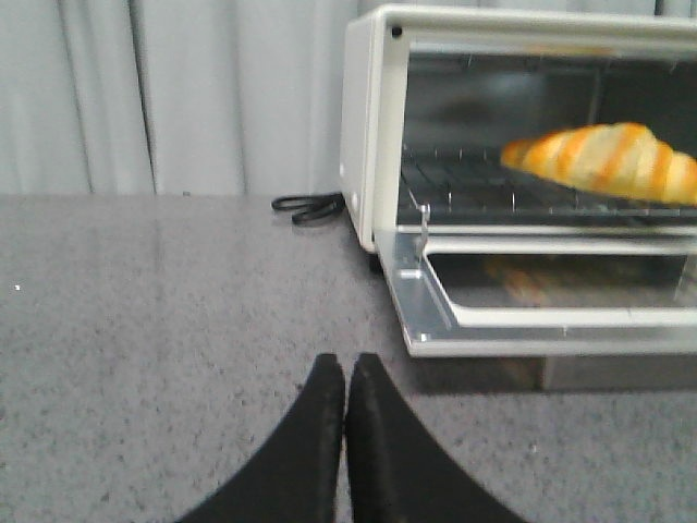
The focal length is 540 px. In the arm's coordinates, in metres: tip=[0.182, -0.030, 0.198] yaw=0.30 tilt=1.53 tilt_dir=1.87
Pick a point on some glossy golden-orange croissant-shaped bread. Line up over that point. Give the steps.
Glossy golden-orange croissant-shaped bread: pixel (618, 160)
Going straight down, the gripper lands: below the image
Gap right in the image ≈ 0.199 m
Gap up in the image ≈ 0.287 m
Image right, in the arm's axes = (cos(yaw), sin(yaw)) = (cos(0.30), sin(0.30)) = (0.955, 0.296)
Image up, in the arm's axes = (-sin(yaw), cos(yaw)) = (-0.296, 0.955)
Move = gap right * image right + gap up * image up = 0.199 * (0.955, 0.296) + 0.287 * (-0.296, 0.955) = (0.105, 0.333) m
Target = tip + move = (0.182, -0.030) + (0.105, 0.333) = (0.287, 0.303) m
Distance to move = sqrt(0.105^2 + 0.333^2) = 0.349 m
Lined up already (within 0.02 m)? 0.349 >= 0.02, so no
